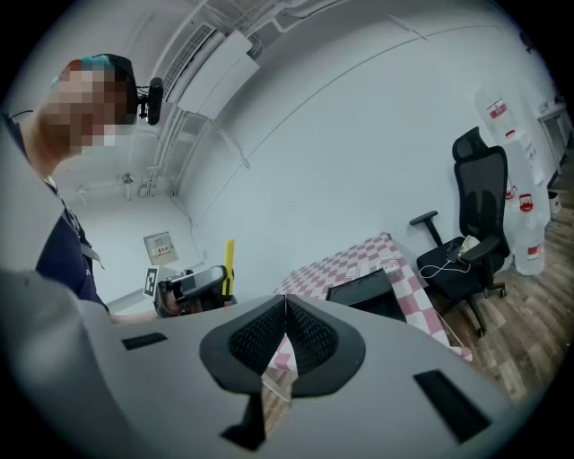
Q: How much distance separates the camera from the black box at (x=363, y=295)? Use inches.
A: ~15.4 in
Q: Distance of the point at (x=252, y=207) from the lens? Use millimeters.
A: ~1505 mm
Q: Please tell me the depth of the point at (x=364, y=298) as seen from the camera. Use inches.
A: ~14.8 in
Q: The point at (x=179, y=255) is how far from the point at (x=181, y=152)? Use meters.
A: ~1.741 m
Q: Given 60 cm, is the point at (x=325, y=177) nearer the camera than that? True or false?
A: false
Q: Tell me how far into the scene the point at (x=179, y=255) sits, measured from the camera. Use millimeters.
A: ~1897 mm
